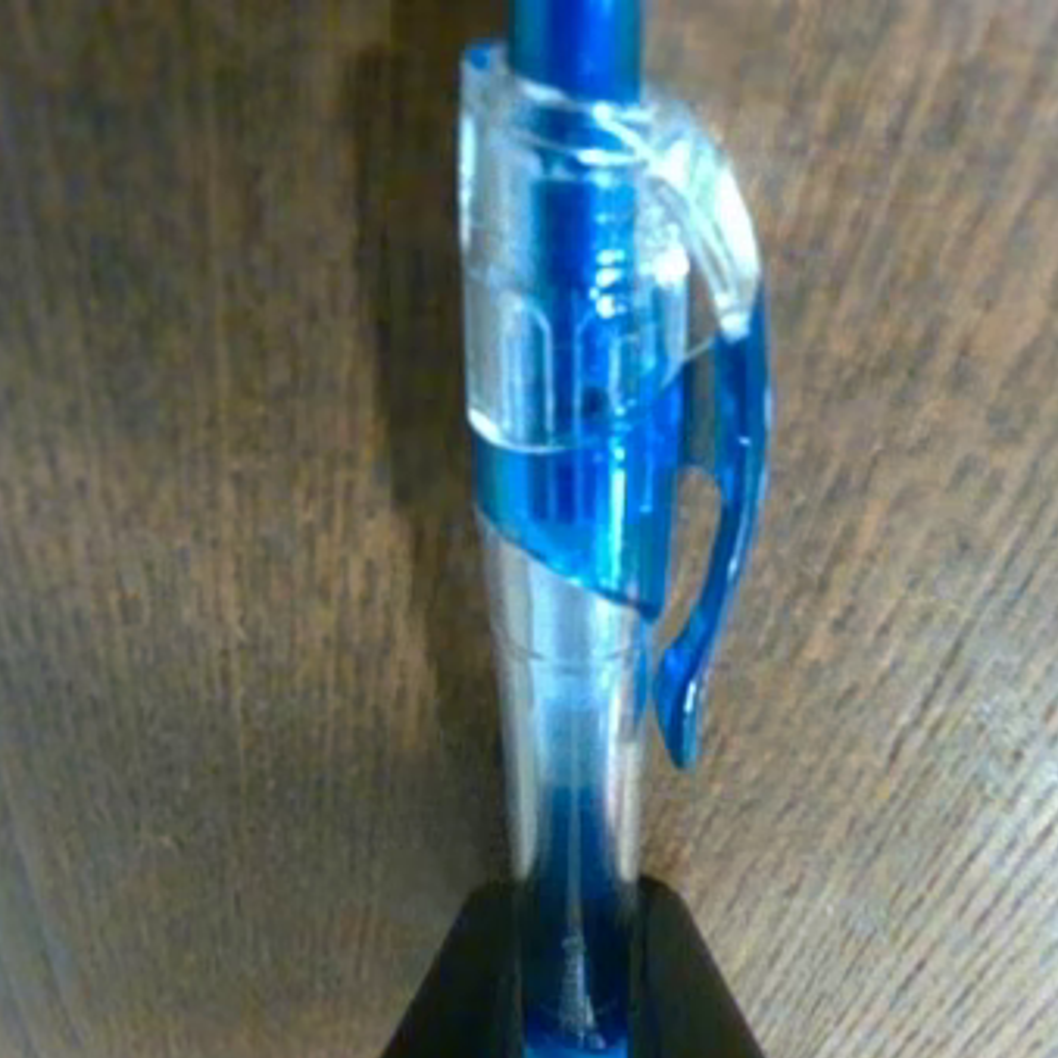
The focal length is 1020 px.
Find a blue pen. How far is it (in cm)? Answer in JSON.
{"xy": [600, 201], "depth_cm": 5.2}
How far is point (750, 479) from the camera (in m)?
0.06
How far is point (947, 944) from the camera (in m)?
0.10
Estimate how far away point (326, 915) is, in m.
0.10
